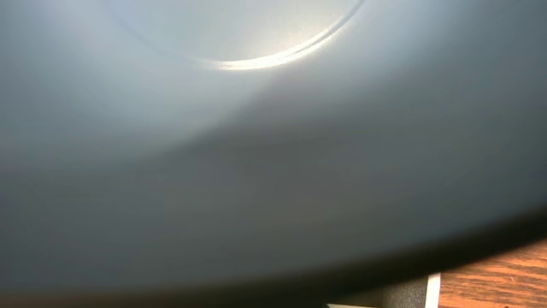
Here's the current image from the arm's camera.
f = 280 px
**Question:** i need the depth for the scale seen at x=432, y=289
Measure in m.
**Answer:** 0.094 meters.

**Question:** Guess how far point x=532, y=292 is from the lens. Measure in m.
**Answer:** 0.110 meters.

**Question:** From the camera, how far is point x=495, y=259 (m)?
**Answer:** 0.111 meters.

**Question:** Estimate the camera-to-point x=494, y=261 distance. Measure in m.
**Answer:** 0.111 meters.

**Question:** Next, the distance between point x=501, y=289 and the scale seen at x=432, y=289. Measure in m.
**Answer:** 0.041 meters.

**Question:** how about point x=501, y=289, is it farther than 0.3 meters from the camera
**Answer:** No.

